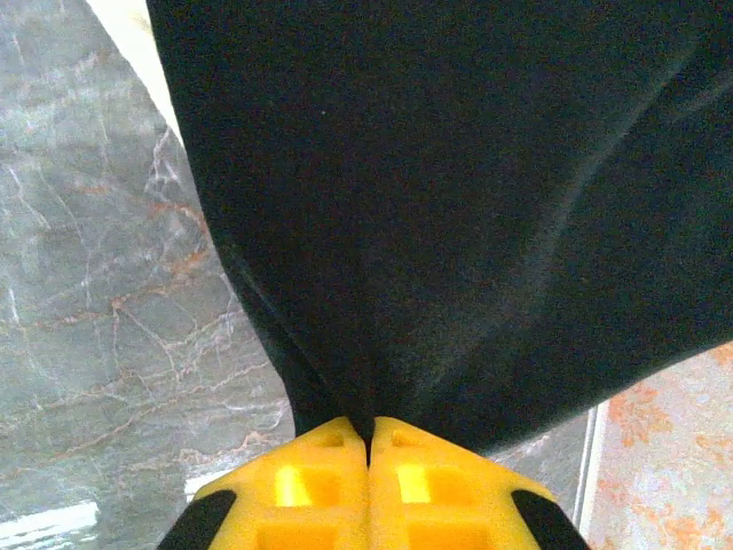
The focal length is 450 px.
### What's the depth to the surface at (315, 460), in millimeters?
72 millimeters

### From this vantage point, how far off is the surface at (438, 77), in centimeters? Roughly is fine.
15 centimeters

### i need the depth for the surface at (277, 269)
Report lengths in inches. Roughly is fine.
6 inches

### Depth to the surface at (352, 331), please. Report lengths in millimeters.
152 millimeters

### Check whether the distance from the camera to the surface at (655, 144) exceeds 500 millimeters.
no

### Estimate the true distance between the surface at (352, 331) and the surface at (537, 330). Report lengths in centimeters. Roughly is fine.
8 centimeters

